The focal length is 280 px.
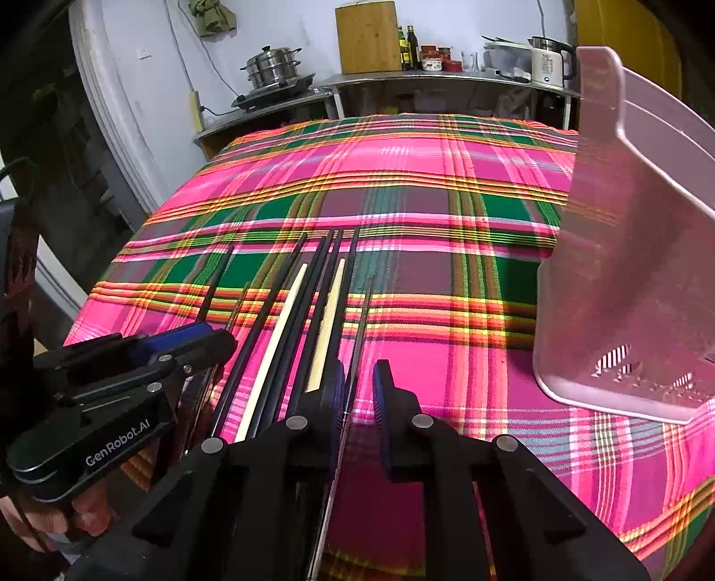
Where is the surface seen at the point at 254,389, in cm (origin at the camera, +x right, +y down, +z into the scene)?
(-5.3, 4.7, 13.2)

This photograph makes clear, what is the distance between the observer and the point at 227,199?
289mm

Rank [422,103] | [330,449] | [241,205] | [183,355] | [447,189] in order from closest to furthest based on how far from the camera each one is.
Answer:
[330,449], [183,355], [447,189], [241,205], [422,103]

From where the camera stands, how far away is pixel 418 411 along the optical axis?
3.41 inches

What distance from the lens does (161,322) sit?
0.183 meters

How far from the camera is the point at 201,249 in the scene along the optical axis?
0.232 m

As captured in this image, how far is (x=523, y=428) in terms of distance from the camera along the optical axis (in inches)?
3.75

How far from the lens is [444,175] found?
0.227 meters

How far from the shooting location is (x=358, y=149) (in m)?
0.292

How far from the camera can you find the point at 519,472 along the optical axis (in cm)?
5.3

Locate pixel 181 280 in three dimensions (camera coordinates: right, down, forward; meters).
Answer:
(-0.153, -0.017, 0.208)

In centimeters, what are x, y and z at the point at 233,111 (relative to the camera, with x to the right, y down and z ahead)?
(-65.1, -101.5, 111.7)

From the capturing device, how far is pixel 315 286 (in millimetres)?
170

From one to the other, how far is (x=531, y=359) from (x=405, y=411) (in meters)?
0.078

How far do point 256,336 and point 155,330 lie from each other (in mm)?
106

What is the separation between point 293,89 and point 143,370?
1229mm

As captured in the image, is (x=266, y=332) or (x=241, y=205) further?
(x=241, y=205)

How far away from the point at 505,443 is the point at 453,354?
0.064m

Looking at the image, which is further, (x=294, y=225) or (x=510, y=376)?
(x=294, y=225)

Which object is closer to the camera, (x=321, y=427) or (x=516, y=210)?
(x=321, y=427)

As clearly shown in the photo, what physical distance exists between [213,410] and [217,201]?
26.4 cm

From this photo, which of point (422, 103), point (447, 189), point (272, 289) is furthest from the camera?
point (422, 103)

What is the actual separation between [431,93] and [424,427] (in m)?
1.487
